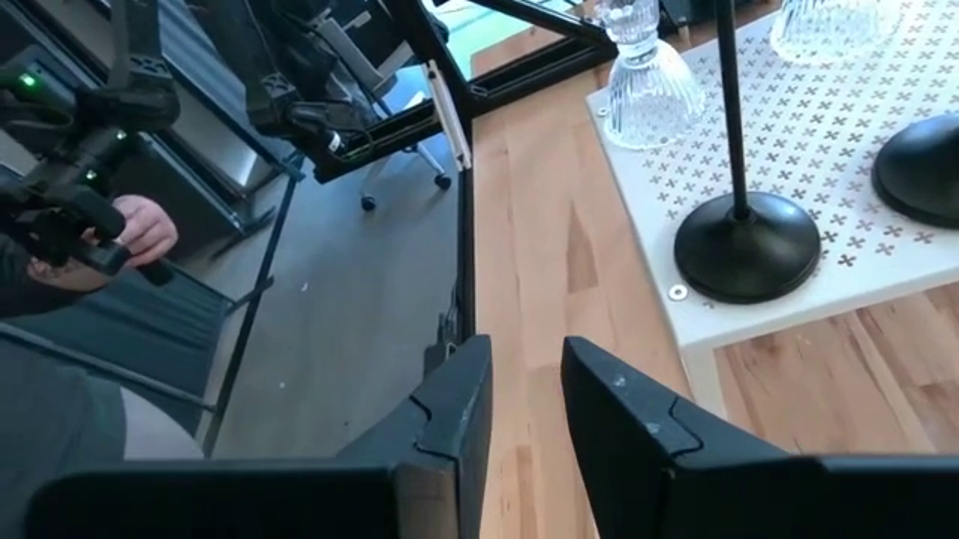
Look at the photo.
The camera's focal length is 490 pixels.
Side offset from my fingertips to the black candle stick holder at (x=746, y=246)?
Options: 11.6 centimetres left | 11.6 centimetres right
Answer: 11.6 centimetres right
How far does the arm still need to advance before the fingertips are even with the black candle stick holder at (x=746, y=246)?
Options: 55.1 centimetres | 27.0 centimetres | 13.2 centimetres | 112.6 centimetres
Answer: 13.2 centimetres
